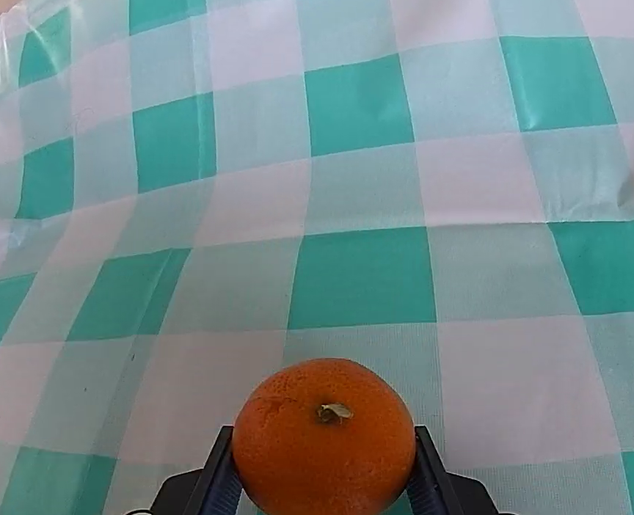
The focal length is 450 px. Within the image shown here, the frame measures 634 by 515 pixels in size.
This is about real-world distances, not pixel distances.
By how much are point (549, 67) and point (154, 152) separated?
0.237 m

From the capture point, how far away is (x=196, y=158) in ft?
0.866

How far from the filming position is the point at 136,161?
0.896 feet

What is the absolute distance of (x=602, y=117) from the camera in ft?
0.654

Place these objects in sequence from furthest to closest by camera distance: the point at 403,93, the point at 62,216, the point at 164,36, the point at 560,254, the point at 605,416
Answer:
the point at 62,216, the point at 164,36, the point at 403,93, the point at 560,254, the point at 605,416

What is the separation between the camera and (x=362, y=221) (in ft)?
0.687

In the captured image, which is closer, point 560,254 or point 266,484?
point 266,484

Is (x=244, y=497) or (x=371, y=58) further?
(x=371, y=58)

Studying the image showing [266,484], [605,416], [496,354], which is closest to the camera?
[266,484]

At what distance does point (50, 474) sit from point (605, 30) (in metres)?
0.348

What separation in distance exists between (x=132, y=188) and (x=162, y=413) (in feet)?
0.563

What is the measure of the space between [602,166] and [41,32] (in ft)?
1.296

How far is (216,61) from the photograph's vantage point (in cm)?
26.0

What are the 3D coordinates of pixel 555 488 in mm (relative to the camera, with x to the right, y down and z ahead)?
(69, 64, 105)

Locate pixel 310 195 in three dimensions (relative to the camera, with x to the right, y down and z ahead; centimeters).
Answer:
(-0.3, -3.2, 23.1)

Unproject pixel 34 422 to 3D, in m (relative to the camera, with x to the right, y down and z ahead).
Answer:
(-0.124, 0.066, 0.159)

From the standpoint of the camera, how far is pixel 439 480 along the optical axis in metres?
0.086

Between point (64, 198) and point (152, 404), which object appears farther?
point (64, 198)

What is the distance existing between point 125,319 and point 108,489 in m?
0.083

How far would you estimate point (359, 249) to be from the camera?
196 mm

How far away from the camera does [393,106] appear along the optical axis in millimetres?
236

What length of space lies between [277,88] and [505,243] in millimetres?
156

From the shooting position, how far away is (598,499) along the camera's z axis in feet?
0.322
